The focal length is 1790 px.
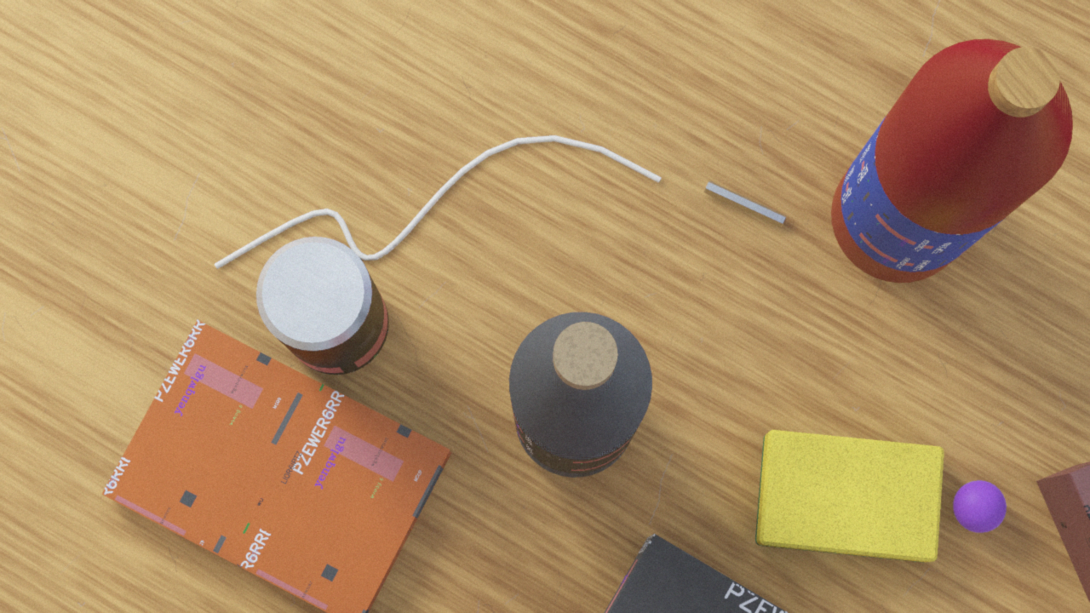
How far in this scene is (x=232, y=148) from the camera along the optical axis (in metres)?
1.160

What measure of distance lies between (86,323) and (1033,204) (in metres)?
0.611

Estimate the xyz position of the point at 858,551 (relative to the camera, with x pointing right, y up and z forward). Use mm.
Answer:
(191, -149, 1092)

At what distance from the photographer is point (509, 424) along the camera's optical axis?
1.131 m

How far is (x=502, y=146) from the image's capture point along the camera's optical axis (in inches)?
45.51

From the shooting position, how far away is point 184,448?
3.631ft

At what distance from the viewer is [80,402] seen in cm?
113.3

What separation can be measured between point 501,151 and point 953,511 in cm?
36.6

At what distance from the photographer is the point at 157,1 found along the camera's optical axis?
1.175 m

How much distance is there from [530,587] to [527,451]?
86 millimetres

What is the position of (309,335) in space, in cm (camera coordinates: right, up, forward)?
(-13.3, -1.6, 101.7)

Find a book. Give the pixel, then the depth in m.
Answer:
(277, 472), 1.104 m

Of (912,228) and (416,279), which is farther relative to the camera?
(416,279)

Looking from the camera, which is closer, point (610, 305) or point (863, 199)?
point (863, 199)

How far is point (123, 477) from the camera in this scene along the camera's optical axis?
1.104 metres

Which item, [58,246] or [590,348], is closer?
[590,348]

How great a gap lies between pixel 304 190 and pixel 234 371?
12.8 cm

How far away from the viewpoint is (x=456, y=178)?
115.3 cm
